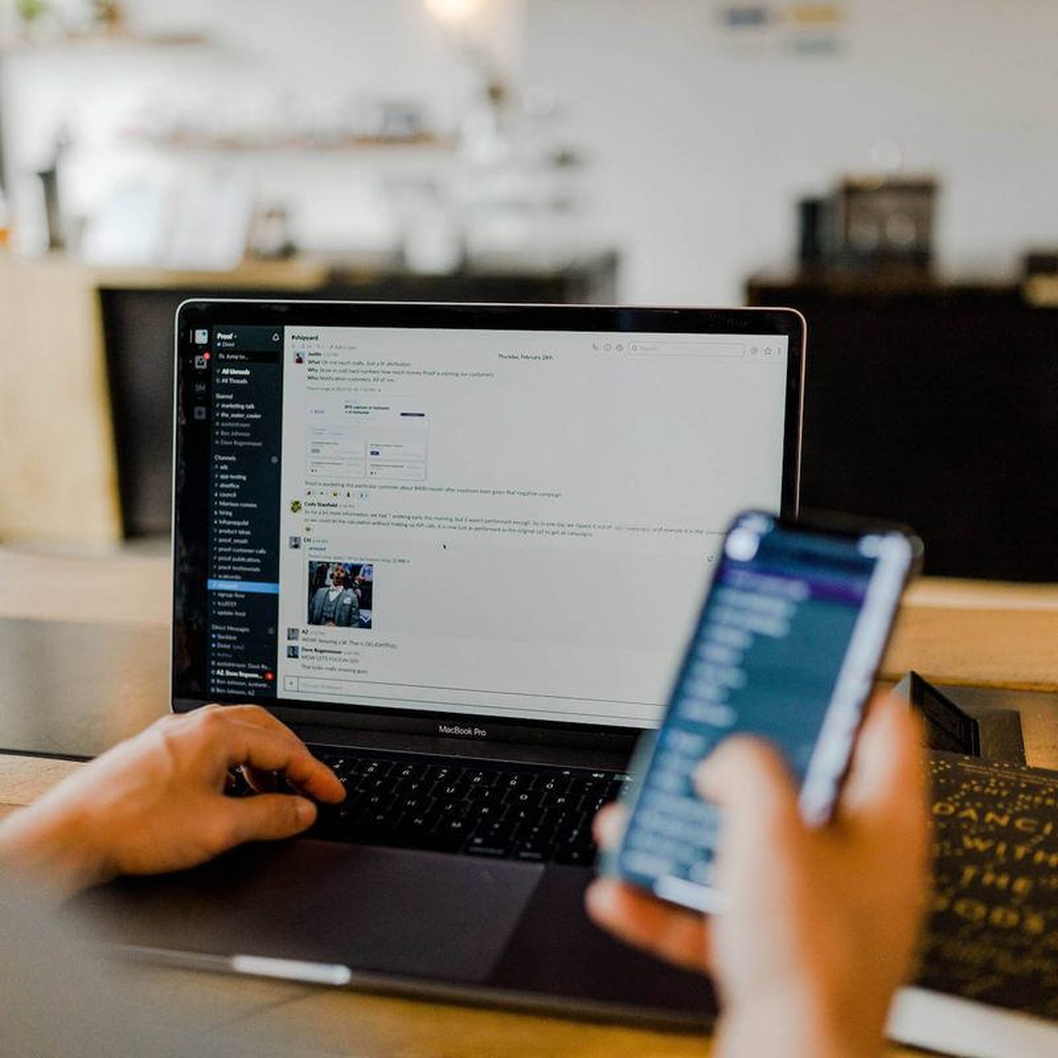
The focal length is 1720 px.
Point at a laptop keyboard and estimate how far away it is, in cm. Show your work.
Pixel: (466, 807)
Edge pixels: (323, 807), (614, 799)
Apparent size = sqrt((614 - 323)**2 + (807 - 799)**2) = 291 px
Actual size ~ 13.3 cm
Distance from the camera = focal length * actual size / apparent size = 1720 * 13.3 / 291 = 78.6 cm
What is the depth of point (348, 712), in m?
0.86
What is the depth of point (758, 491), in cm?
83.0
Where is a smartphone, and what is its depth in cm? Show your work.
Pixel: (766, 681)
Edge pixels: (643, 888), (861, 523)
Apparent size = sqrt((861 - 643)**2 + (888 - 523)**2) = 425 px
Actual size ~ 15.1 cm
Distance from the camera = focal length * actual size / apparent size = 1720 * 15.1 / 425 = 61.1 cm
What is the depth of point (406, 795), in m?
0.80
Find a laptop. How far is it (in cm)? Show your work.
Pixel: (452, 618)
Edge pixels: (347, 983), (542, 306)
Apparent size = sqrt((542 - 347)**2 + (983 - 306)**2) = 705 px
Actual size ~ 34.5 cm
Distance from the camera = focal length * actual size / apparent size = 1720 * 34.5 / 705 = 84.2 cm
